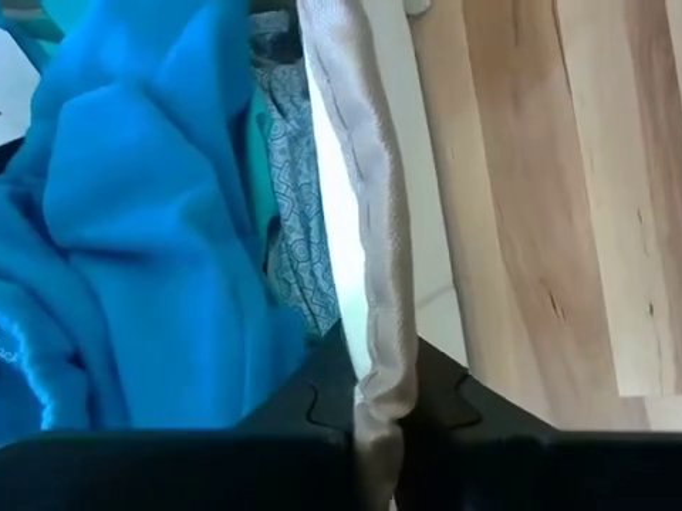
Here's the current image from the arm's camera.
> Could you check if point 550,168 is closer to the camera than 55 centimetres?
yep
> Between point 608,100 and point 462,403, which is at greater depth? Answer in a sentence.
Point 608,100 is more distant.
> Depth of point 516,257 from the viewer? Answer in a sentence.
I'd say 25.4 centimetres.
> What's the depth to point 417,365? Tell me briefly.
Roughly 7.7 centimetres.
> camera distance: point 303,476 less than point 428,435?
yep
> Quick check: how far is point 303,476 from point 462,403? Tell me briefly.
Estimated: 3.7 centimetres.
